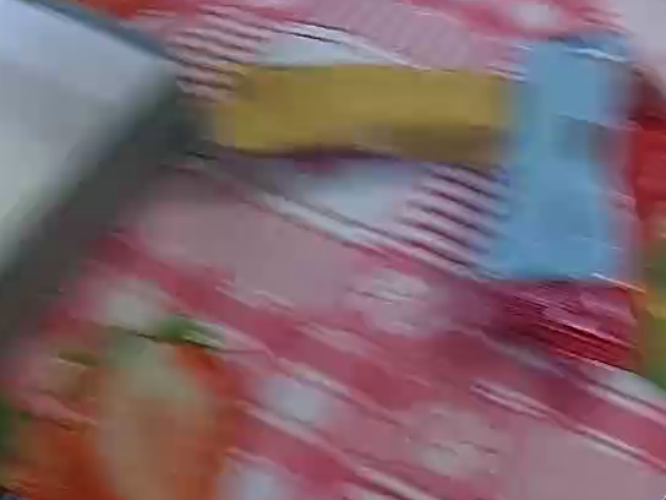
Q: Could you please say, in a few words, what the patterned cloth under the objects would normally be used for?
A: Covering a table or other surface.
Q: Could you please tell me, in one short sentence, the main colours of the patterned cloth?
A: The patterned cloth is mainly red, pink and white.
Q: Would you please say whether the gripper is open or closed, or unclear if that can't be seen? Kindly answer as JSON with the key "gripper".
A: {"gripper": "unclear"}
